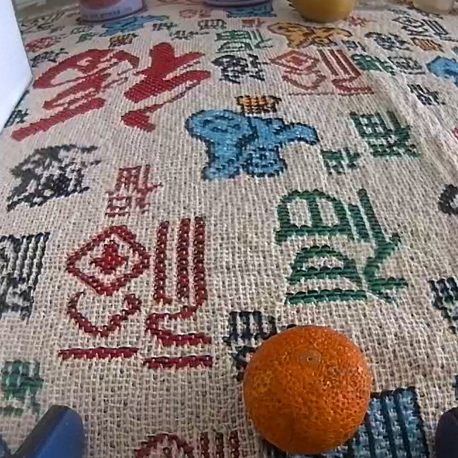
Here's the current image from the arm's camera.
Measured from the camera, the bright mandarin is four inches away.
